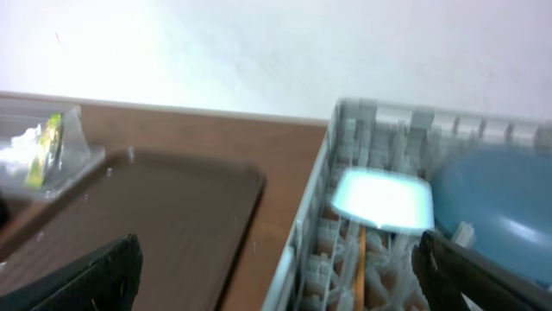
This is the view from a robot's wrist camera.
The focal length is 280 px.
The lateral shift required before the jaws line up with the brown tray near [178, 199] is 0.150m to the left.
Looking down the gripper's axis, the fingertips are behind the brown tray near [178, 199] by 0.295m.
